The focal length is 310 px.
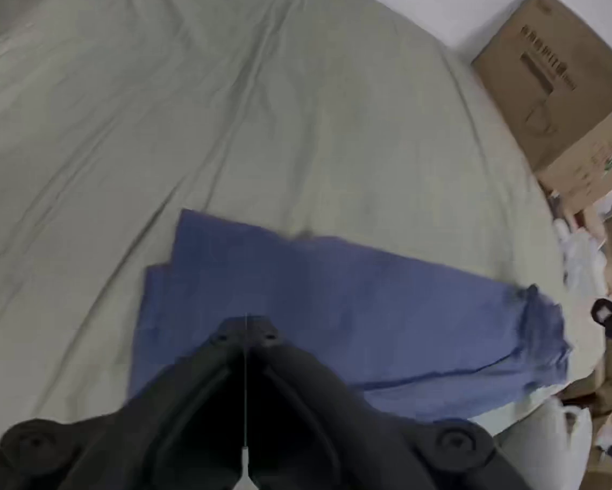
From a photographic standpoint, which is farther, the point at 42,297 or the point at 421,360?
the point at 421,360

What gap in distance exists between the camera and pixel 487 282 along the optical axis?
0.40 meters

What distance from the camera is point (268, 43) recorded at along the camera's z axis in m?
0.38

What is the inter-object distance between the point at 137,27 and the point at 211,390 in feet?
1.34

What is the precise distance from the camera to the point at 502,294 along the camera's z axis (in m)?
0.41

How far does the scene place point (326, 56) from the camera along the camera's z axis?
0.43m

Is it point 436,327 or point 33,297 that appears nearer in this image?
point 33,297

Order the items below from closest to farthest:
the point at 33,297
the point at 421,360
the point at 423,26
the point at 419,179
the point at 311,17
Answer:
1. the point at 33,297
2. the point at 421,360
3. the point at 419,179
4. the point at 311,17
5. the point at 423,26

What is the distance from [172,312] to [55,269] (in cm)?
8.9

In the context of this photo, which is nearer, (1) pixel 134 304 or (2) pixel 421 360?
(1) pixel 134 304

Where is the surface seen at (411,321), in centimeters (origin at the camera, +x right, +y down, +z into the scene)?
(11.0, 8.0, 30.3)

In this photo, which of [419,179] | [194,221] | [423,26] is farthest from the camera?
[423,26]

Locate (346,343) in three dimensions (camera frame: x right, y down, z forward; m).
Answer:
(0.036, 0.084, 0.257)

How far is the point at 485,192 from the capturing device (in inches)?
20.32

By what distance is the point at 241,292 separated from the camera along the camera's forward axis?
0.23 m

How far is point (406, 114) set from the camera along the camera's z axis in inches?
18.58

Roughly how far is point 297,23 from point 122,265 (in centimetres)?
49.9

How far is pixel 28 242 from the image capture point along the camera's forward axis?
15.4 centimetres

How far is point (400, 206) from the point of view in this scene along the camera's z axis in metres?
0.36

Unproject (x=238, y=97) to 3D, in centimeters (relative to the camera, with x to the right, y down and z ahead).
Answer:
(-7.1, -16.2, 30.2)

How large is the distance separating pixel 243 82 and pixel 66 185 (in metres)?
0.23

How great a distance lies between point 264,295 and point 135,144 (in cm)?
16.8

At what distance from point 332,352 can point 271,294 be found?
72 mm
